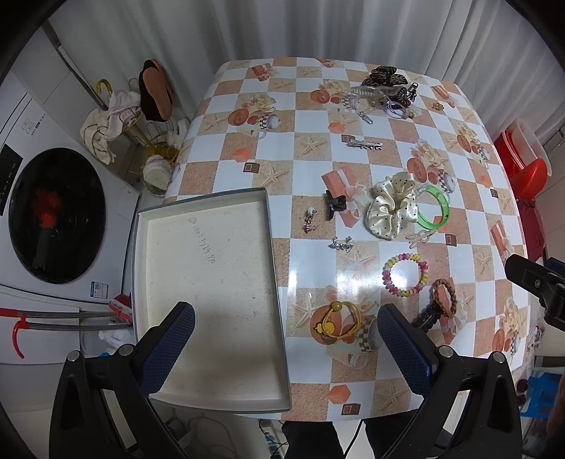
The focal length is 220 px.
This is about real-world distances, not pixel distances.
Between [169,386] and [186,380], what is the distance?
37 mm

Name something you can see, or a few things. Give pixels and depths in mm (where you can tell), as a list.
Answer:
- yellow hair tie [335, 319]
- tray [208, 399]: 232 mm

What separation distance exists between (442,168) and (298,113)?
299mm

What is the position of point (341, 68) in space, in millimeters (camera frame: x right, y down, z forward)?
(146, -448, 419)

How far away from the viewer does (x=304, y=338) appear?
26.1 cm

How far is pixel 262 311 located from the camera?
0.887ft

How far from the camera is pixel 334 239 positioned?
293 mm

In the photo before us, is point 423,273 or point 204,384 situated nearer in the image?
point 204,384

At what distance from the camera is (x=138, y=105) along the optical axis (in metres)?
0.565

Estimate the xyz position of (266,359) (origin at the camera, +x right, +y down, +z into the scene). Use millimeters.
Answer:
(-25, 154, 253)

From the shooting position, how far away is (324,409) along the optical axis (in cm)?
22.8

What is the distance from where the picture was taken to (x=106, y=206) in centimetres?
70.7

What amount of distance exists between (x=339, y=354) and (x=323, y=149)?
314 millimetres

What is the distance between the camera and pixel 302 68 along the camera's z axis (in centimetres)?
42.1

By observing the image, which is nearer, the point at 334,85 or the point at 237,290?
the point at 237,290

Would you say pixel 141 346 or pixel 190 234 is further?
pixel 190 234

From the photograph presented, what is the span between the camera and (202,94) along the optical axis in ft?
2.305

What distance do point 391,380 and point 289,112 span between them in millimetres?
485
